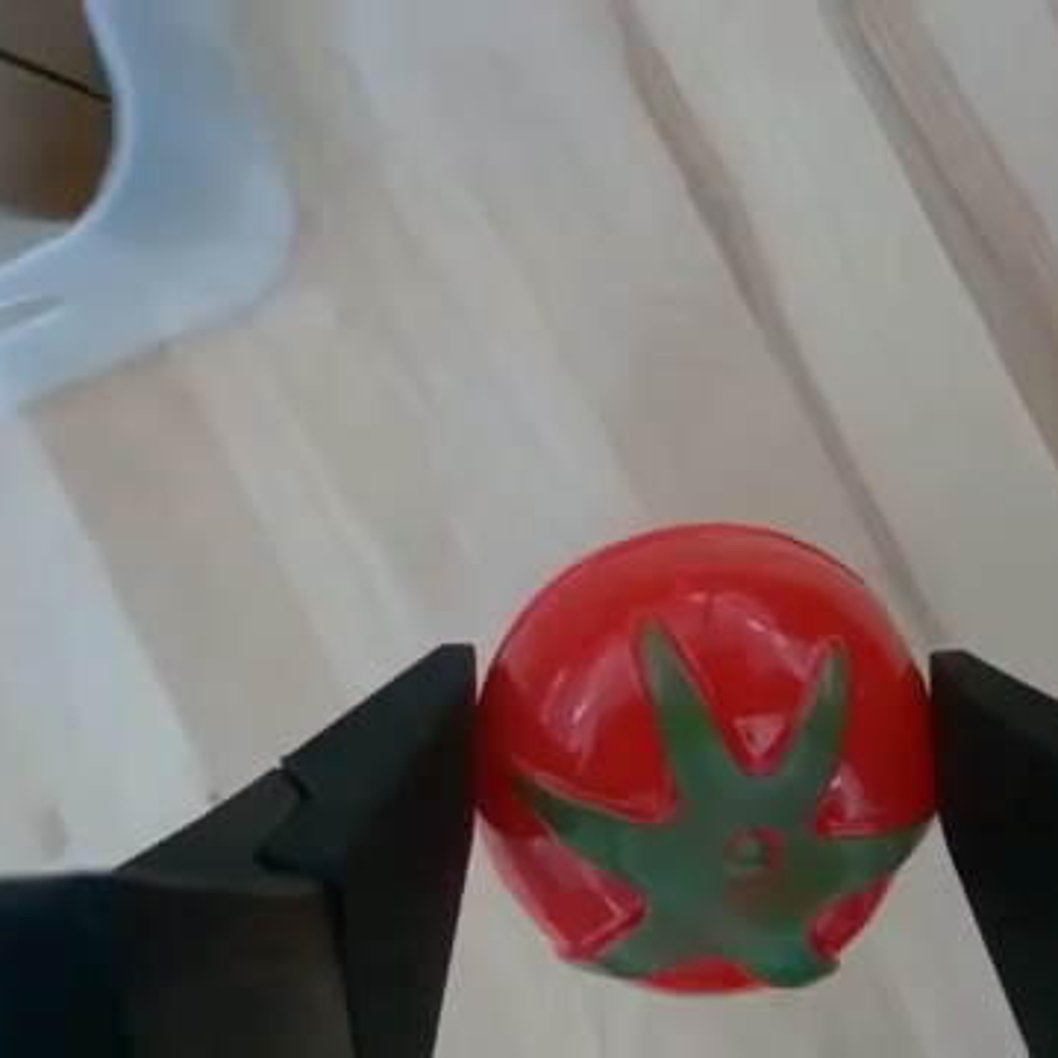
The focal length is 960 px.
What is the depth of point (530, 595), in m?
0.246
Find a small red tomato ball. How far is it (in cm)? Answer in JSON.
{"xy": [703, 753], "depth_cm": 9.2}
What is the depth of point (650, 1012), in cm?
24.6
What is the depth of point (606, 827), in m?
0.092
